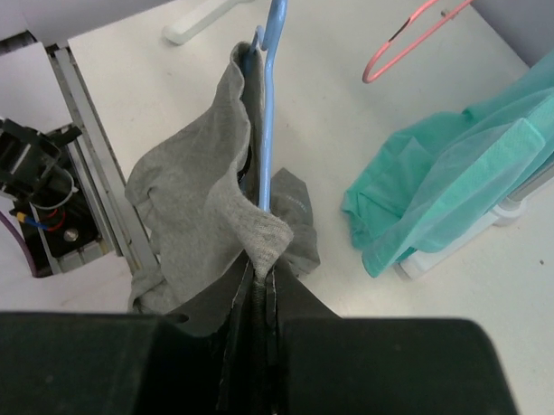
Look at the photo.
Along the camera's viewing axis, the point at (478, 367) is 32mm out.
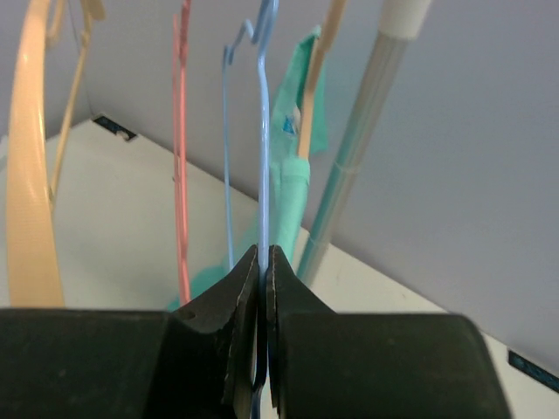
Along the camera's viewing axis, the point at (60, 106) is 720mm out.
